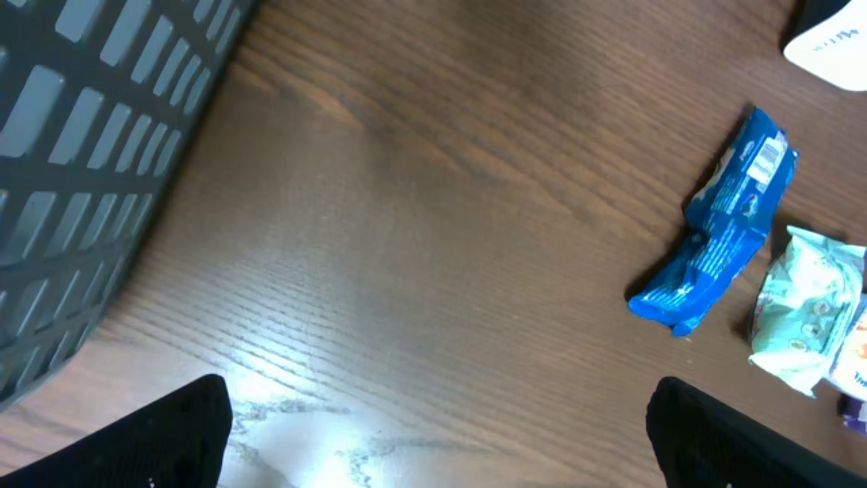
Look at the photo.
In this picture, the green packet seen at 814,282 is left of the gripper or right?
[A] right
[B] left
A
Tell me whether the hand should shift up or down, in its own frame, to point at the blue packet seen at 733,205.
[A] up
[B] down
B
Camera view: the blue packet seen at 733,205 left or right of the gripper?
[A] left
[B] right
B
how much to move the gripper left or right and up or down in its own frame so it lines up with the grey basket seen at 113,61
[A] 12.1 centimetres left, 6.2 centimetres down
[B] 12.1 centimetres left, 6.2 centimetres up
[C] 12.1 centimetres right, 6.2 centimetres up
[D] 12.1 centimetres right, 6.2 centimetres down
B
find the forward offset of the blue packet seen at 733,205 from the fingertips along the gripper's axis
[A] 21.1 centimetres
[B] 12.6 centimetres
A
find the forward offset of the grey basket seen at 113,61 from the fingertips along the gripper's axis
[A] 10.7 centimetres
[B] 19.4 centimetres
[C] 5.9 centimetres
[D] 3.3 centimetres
A
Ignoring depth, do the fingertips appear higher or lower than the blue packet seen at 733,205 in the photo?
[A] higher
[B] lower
B
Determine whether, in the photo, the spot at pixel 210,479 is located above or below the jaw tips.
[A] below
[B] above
A
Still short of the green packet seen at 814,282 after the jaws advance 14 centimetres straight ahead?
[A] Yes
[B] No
A
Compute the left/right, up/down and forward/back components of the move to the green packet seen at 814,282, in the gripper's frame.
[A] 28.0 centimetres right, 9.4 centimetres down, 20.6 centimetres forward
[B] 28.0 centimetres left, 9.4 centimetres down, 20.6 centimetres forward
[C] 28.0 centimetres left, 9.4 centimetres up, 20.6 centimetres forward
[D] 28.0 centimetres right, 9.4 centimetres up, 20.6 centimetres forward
A
